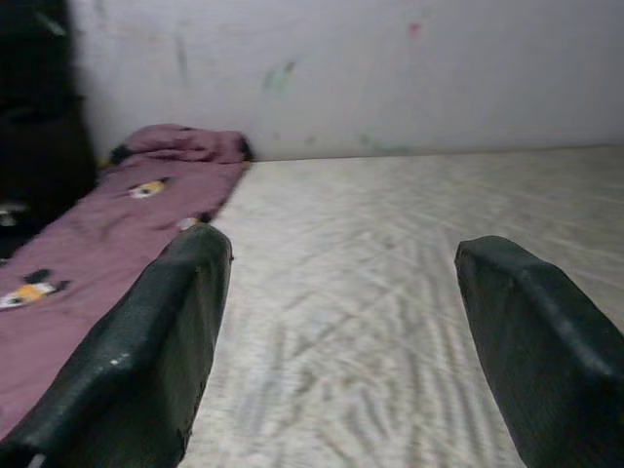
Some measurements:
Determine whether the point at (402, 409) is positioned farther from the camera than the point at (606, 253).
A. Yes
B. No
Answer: B
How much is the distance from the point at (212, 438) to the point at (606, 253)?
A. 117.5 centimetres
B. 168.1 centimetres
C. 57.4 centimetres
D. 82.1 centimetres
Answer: D
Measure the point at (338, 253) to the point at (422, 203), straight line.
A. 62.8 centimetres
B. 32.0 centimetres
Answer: B
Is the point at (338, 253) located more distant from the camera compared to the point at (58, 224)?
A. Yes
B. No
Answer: B
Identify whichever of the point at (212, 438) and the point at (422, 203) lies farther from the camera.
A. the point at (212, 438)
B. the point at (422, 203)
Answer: B
